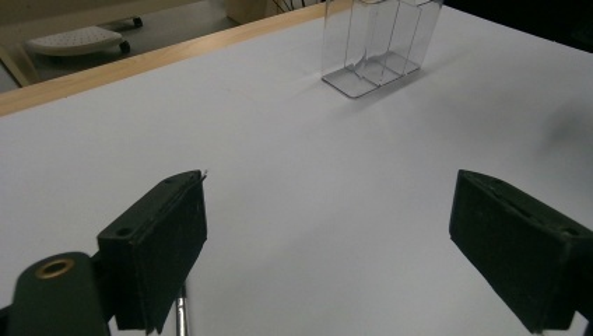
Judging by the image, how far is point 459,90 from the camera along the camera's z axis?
35.4cm

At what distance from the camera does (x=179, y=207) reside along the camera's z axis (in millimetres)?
79

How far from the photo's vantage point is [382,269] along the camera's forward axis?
0.662 ft

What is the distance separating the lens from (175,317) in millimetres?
179

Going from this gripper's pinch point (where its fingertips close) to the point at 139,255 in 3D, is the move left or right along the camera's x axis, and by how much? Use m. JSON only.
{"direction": "left", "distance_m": 0.043}

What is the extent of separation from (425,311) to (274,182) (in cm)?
14.1

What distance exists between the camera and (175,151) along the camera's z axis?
10.89 inches

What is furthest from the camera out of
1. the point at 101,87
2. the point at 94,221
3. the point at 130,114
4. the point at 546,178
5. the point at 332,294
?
the point at 101,87

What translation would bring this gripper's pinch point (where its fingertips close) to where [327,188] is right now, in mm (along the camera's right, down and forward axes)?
(16, 11, 137)

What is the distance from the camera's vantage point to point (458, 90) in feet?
1.160

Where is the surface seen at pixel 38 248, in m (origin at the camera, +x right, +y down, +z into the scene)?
(-0.178, 0.057, 0.208)

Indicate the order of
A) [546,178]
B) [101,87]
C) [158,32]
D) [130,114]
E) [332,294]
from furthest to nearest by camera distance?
[158,32]
[101,87]
[130,114]
[546,178]
[332,294]

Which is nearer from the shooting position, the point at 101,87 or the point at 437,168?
the point at 437,168

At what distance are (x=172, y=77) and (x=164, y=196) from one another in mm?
328

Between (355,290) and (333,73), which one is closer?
(355,290)

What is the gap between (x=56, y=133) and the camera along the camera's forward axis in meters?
0.292

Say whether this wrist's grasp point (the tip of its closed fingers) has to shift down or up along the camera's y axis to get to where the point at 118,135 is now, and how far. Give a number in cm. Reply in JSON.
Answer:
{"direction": "up", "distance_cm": 3.7}

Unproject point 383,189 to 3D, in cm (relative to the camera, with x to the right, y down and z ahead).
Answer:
(7.3, 1.9, 24.9)

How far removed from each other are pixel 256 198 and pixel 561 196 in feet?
0.817

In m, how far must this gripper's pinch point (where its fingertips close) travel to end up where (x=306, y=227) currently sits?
0.118

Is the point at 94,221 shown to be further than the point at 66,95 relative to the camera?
No

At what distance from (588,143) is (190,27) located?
1.990 m

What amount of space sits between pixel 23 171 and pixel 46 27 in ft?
3.896

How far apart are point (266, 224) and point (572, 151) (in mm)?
294

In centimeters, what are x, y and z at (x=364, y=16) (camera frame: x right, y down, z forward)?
(6.3, -13.7, 27.5)

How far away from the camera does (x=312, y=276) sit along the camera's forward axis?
198mm

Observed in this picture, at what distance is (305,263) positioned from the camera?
0.670 ft
